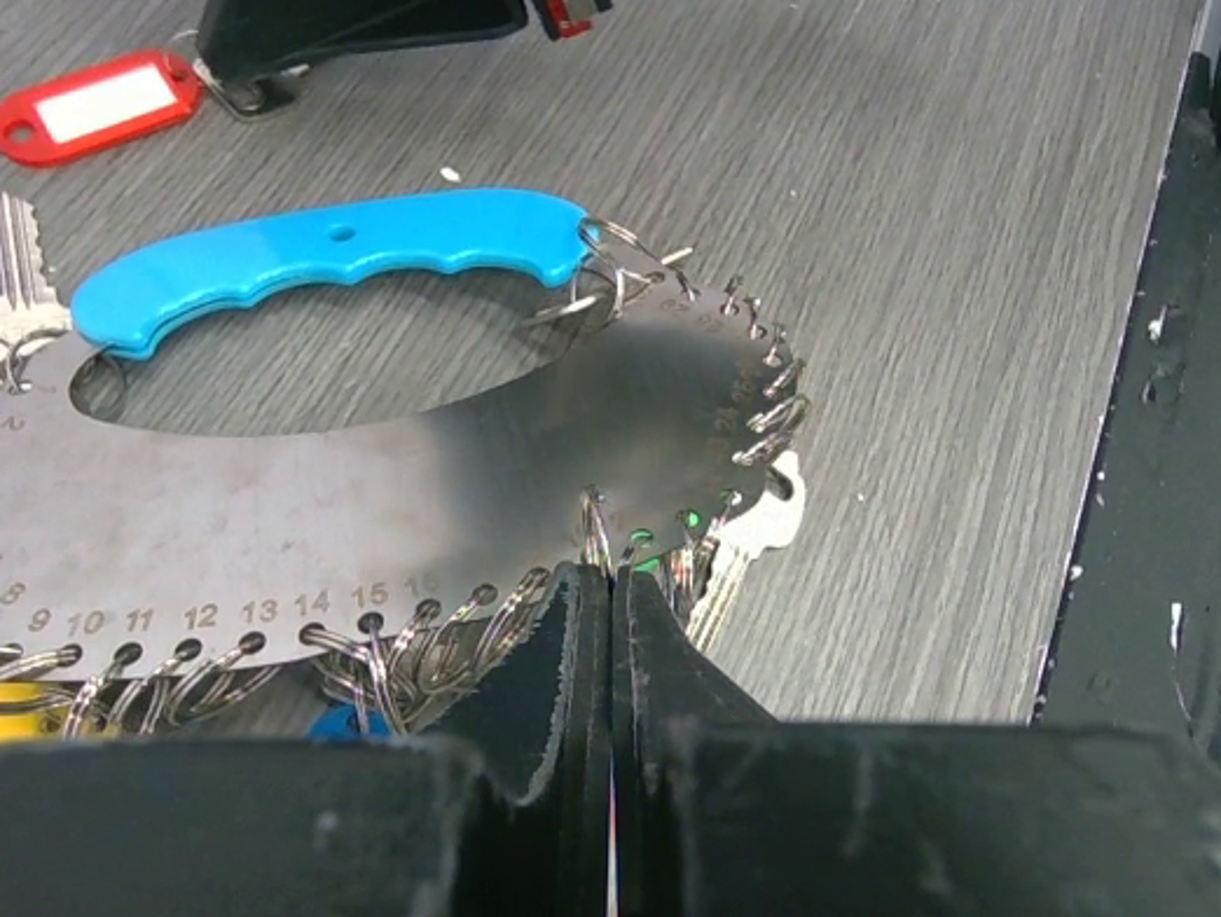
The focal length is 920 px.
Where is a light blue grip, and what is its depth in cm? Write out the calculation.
Position in the image: (188, 277)
Edges: (74, 309), (579, 223)
Size in pixels = sqrt((579 - 74)^2 + (309 - 223)^2) = 512 px
True size ≈ 11.2 cm
Depth = focal length * true size / size in pixels = 920 * 11.2 / 512 = 20.1 cm
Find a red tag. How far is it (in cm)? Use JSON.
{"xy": [83, 113], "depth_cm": 21.9}
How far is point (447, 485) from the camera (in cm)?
17.8
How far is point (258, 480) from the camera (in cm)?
17.4
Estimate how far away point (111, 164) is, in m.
0.220
